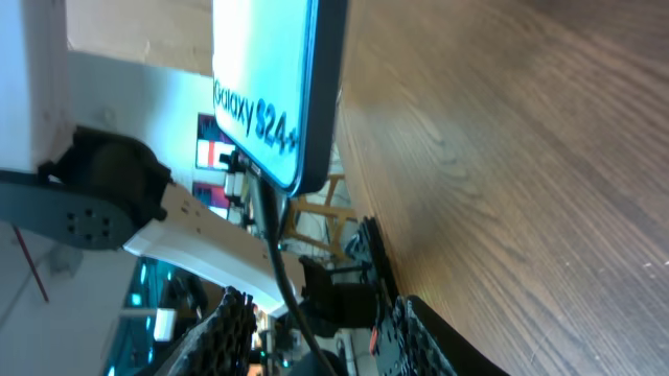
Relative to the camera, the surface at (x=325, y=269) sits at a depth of forty-six centimetres.
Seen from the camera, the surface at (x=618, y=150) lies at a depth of twenty-three centimetres.
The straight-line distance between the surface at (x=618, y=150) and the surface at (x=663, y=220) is five centimetres.
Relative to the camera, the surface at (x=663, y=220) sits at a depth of twenty centimetres.
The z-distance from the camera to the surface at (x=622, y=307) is twenty-two centimetres.
